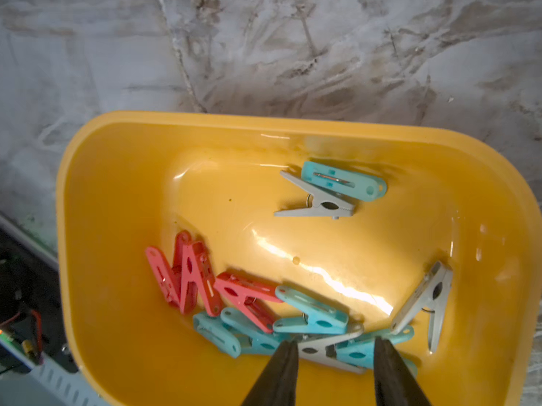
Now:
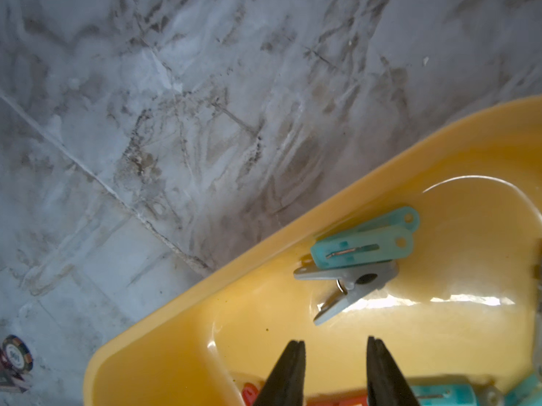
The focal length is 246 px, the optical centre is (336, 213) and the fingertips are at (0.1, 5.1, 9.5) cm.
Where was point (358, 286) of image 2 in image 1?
[321, 206]
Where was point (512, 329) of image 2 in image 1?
[393, 294]
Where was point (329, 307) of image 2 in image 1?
[290, 209]
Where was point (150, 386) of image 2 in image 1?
[123, 172]
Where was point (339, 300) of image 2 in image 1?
[302, 208]
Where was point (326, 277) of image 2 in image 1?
[303, 187]
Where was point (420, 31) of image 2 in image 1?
[459, 79]
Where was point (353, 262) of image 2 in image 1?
[330, 187]
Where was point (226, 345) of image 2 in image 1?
[186, 192]
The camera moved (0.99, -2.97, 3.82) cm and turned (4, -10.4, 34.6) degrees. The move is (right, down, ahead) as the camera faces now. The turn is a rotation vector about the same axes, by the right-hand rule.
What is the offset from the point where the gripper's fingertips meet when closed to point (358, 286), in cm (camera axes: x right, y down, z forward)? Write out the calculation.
In image 1: (321, 206)
Lens distortion: small, but non-square pixels can throw off triangulation
Depth by eye ≈ 12.6 cm
Right of the camera ≈ 1.1 cm
Down from the camera ≈ 3.5 cm
Offset = (right, down, depth) − fingertips = (1.1, 3.5, 12.6) − (0.1, 5.1, 9.5) = (1.0, -1.6, 3.1) cm
Would the fingertips close on that exact spot? no
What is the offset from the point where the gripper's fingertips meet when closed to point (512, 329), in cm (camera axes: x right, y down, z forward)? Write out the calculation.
In image 1: (393, 294)
Lens distortion: small
Corrected for the turn = (393, 294) rotated by (-4, 10.4, -34.6) degrees = (488, 254)
Disparity in y = 254 − 329 = -75 px
Pixels from centre = 254 − 213 = 41 px
Depth = (focal length × move down − pixels from centre × move ahead) ÷ disparity = (246 × (-2.97) − 41 × 3.82) ÷ (-75) = (-730.62 − 156.62) ÷ (-75) = -887.24 ÷ (-75) = 11.8 cm
Right of the camera ≈ 8.5 cm
Down from the camera ≈ 5.2 cm
Offset = (right, down, depth) − fingertips = (8.5, 5.2, 11.8) − (0.1, 5.1, 9.5) = (8.4, 0.1, 2.3) cm
Would the fingertips close on that exact spot? no
